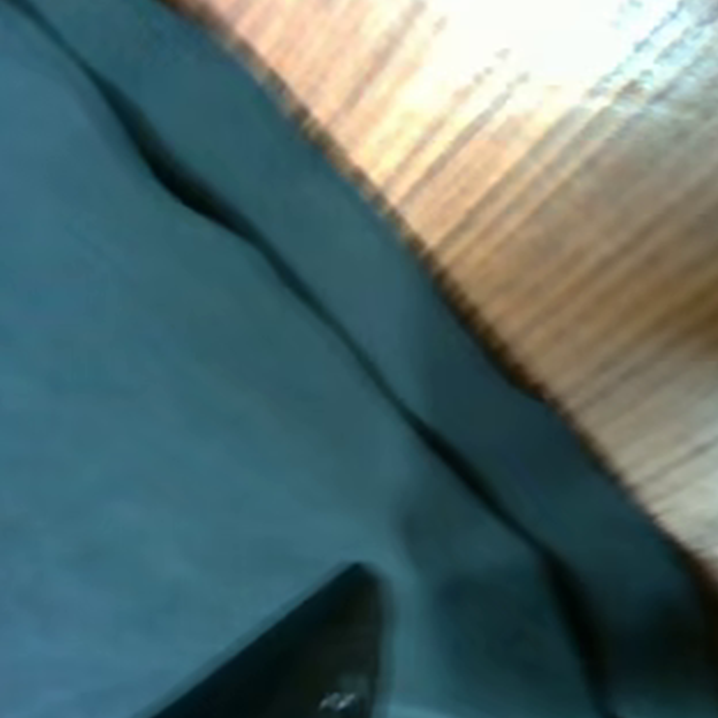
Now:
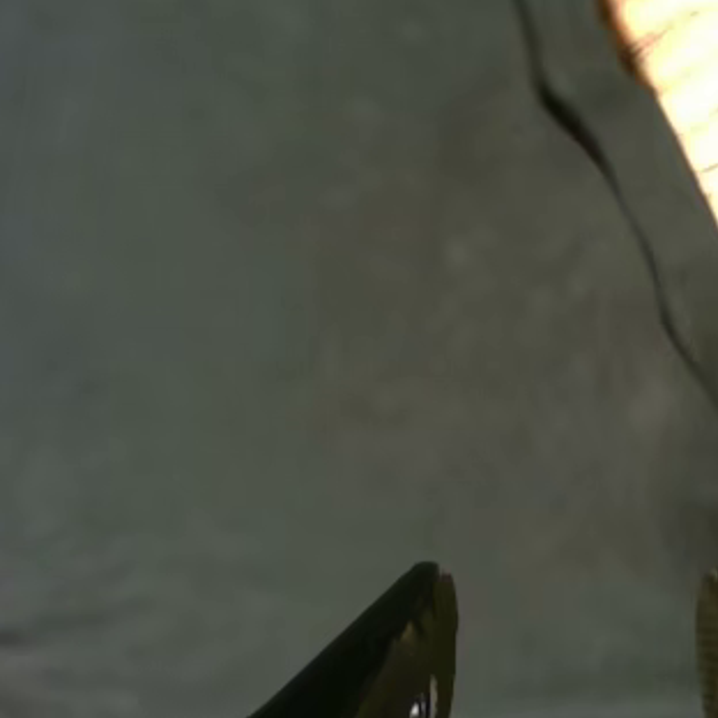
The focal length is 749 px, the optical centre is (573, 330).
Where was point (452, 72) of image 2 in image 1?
out of view
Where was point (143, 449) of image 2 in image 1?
out of view
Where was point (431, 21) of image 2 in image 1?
out of view
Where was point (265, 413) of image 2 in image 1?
out of view
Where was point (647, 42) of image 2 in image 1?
out of view
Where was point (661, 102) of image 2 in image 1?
out of view
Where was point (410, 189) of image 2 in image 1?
out of view
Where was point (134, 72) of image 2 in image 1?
out of view
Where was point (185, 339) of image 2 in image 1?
out of view
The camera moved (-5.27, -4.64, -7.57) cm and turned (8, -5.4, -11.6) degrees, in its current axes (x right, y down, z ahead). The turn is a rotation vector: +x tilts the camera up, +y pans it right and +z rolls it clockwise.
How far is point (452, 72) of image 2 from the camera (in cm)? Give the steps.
Same point in image 1: out of view, so can't triangulate
Estimated depth ≈ 16.0 cm
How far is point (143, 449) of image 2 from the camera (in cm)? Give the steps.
Same point in image 1: out of view, so can't triangulate
Estimated depth ≈ 25.1 cm
